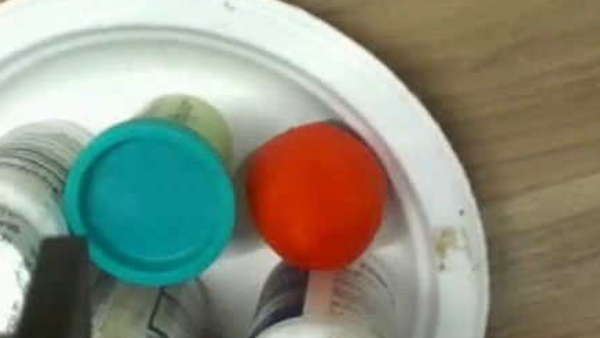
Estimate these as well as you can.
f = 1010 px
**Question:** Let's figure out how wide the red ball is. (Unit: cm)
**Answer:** About 4.3cm.

